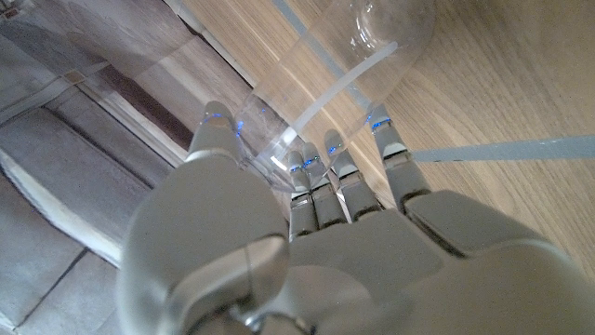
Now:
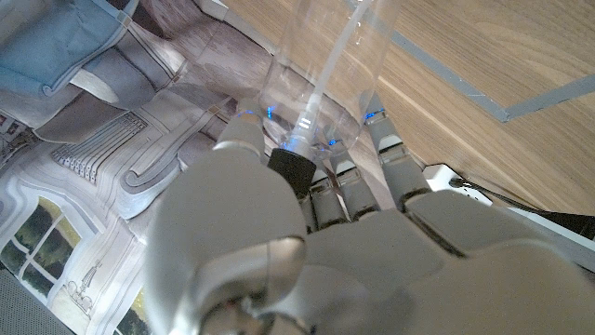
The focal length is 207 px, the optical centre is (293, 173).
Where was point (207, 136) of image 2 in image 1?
[56, 116]
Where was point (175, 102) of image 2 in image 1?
[4, 54]
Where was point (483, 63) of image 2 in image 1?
[395, 102]
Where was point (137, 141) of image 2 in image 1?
out of view
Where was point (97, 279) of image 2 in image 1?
out of view
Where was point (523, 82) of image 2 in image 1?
[428, 132]
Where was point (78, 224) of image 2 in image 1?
out of view
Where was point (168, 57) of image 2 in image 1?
out of view
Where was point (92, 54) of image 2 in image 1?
out of view
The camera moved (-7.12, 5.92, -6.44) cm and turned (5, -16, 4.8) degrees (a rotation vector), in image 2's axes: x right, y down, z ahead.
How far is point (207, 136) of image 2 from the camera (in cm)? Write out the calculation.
In image 1: (56, 116)
Lens distortion: small
Without the rotation = (56, 116) rotated by (-5, 16, -4.8) degrees = (159, 158)
Parallax in x = 159 - 207 = -48 px
Pixels from centre = 159 - 293 = -134 px
Depth = (focal length * move right - pixels from centre * move ahead) / parallax = (207 * (-7.12) - (-134) * (-6.44)) / (-48) = (-1473.84 - 862.96) / (-48) = -2336.8 / (-48) = 48.7 cm
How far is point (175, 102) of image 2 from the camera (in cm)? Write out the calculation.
In image 1: (4, 54)
Lens distortion: small, but non-square pixels can throw off triangulation
Depth ≈ 54.9 cm
